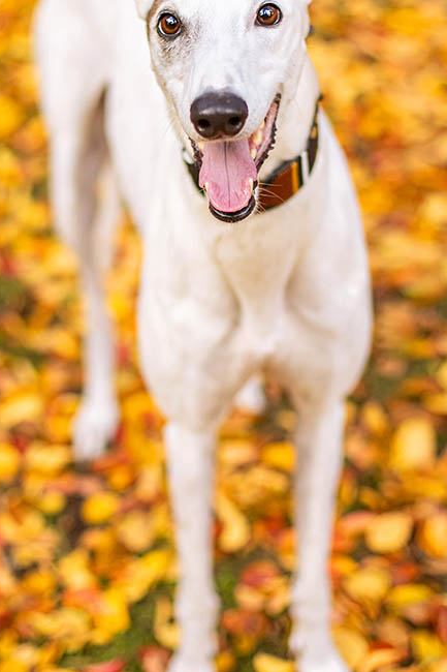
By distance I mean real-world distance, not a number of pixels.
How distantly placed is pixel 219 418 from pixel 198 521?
401mm

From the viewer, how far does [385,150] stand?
521 cm

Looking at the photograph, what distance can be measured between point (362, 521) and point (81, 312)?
1843 mm

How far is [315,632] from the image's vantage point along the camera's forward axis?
3208 mm

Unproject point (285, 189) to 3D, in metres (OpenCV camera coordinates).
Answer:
(0.16, -0.37, 2.30)

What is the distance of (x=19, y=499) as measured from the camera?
13.1 ft

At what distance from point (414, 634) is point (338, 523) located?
530mm

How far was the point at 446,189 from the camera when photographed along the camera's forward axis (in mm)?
4950

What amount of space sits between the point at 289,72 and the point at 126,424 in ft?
8.16

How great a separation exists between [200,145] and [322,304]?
657 millimetres

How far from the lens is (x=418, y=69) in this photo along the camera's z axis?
567cm

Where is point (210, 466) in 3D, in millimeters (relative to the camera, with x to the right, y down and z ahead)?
(-43, 414, 2970)

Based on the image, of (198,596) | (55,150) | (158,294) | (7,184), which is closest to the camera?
(158,294)

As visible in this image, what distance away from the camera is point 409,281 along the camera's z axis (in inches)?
180

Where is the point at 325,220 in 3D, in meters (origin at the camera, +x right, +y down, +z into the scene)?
(0.28, -0.31, 2.50)

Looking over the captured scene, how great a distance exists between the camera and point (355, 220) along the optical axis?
2678 millimetres

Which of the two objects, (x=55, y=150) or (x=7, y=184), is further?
(x=7, y=184)

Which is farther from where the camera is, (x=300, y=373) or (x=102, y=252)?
(x=102, y=252)

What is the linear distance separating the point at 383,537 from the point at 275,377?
46.0 inches

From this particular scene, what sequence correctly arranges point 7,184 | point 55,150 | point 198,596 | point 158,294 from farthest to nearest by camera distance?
point 7,184
point 55,150
point 198,596
point 158,294

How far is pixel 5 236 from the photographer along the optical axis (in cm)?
512

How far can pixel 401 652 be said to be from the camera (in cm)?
334

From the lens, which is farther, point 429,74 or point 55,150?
point 429,74
